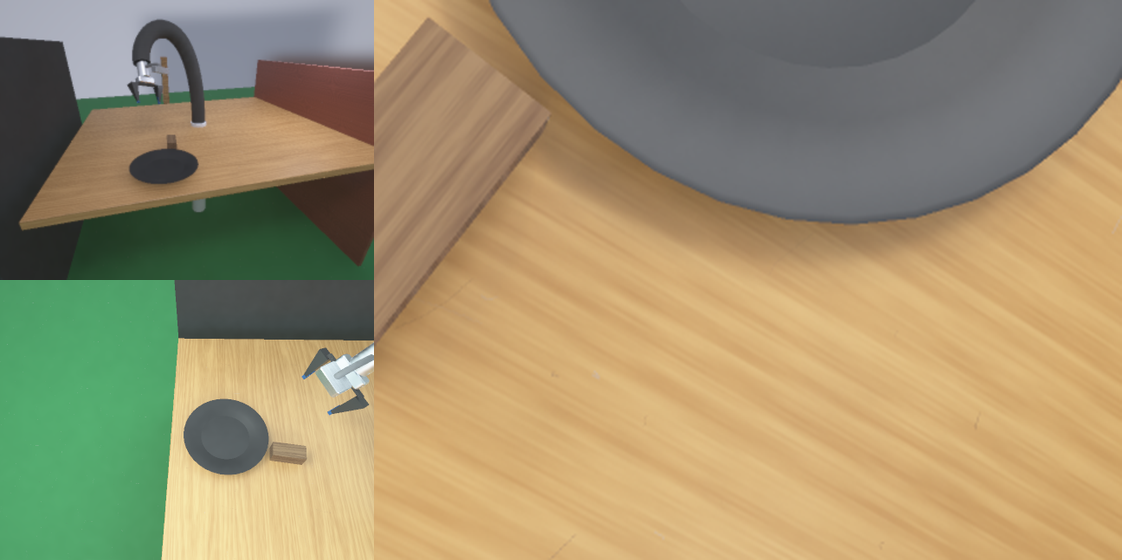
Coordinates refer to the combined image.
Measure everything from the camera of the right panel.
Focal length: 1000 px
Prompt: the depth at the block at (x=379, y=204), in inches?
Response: About 10.3 in

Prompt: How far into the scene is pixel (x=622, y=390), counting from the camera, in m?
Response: About 0.324 m

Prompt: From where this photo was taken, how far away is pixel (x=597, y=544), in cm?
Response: About 32.2 cm

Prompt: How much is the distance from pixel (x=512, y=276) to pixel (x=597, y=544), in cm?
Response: About 9.1 cm

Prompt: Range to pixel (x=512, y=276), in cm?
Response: About 31.5 cm

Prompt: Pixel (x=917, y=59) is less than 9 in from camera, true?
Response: No

